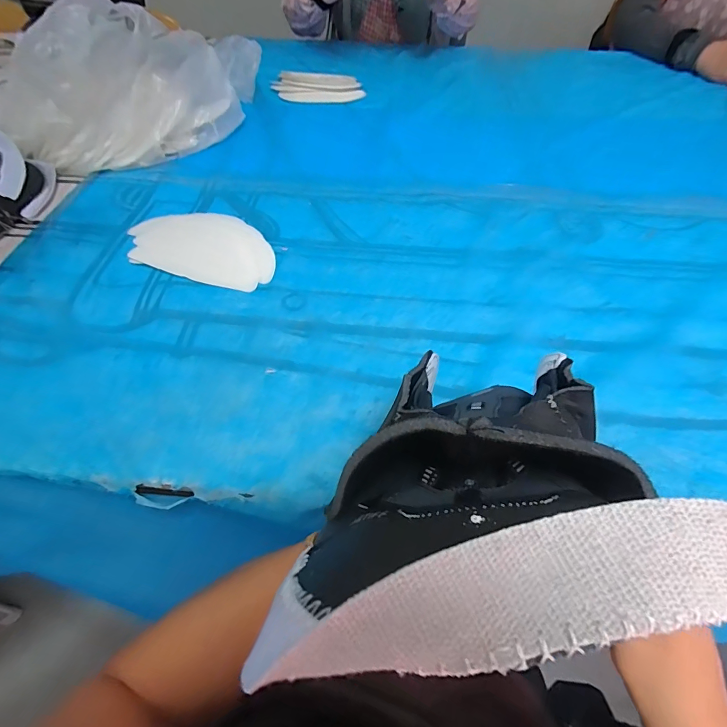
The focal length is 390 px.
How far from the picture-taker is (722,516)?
0.09 metres

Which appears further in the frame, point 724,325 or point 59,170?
point 59,170

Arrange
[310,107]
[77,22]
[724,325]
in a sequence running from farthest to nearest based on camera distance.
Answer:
[310,107]
[77,22]
[724,325]

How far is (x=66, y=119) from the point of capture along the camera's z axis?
1.956 ft

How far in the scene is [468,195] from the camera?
23.89 inches

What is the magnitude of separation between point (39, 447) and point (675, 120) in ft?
3.77

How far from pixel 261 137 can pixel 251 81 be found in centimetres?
18.0

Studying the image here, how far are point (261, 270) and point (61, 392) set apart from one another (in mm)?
247

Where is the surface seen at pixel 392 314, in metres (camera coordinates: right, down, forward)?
(0.034, -0.057, 0.462)

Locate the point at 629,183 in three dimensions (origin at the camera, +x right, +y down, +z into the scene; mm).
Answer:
(431, -291, 634)

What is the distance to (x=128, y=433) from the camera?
0.37 m

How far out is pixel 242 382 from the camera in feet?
1.31

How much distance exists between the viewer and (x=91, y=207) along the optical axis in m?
0.58

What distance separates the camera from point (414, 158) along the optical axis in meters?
0.67

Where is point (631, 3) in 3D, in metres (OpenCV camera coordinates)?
(0.714, -0.957, 1.041)

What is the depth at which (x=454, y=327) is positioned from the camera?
0.45 meters

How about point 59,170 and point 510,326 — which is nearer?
point 510,326

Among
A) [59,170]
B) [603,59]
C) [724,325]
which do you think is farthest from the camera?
[603,59]

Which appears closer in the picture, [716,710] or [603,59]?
[716,710]

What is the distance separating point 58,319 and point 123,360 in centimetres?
11.1

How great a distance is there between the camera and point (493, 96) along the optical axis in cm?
82.0

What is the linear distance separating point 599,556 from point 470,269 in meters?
0.45

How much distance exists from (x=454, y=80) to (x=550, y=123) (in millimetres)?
245
